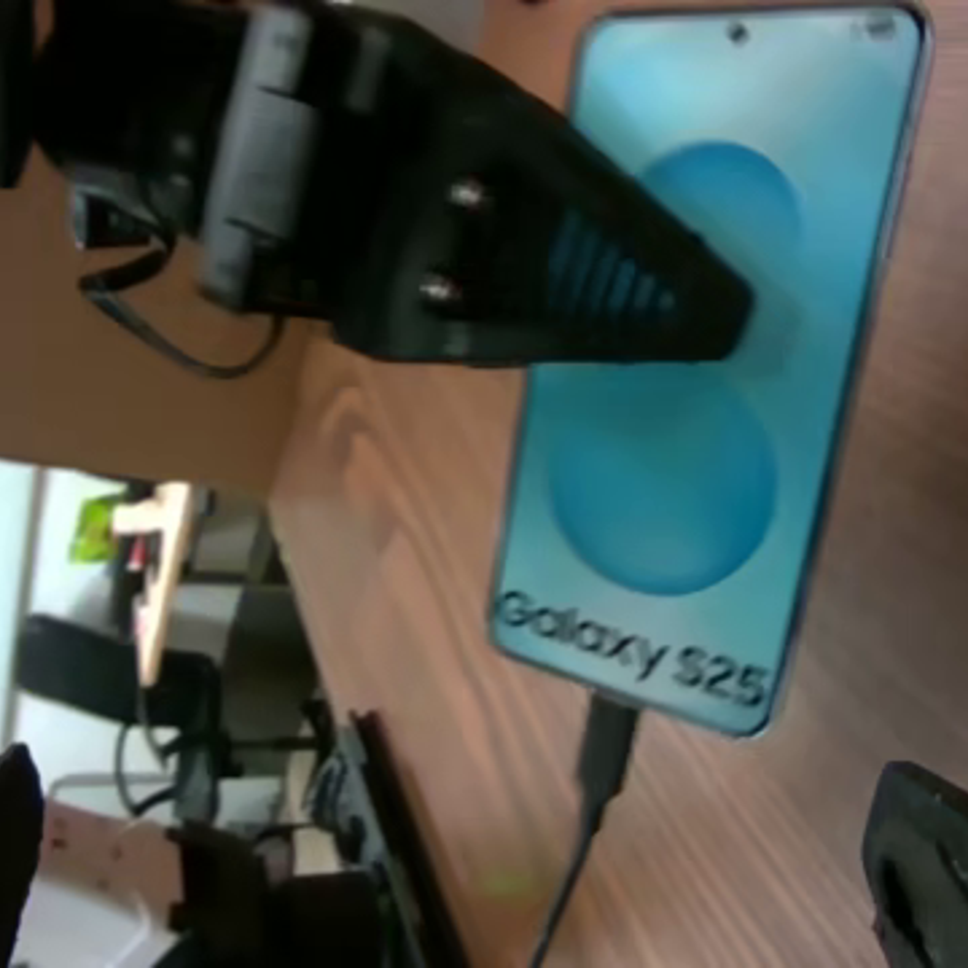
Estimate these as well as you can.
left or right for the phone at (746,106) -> right
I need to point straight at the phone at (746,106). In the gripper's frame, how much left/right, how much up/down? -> right: 5.6 centimeters, up: 6.7 centimeters
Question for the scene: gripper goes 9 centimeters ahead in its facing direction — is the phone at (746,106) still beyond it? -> yes
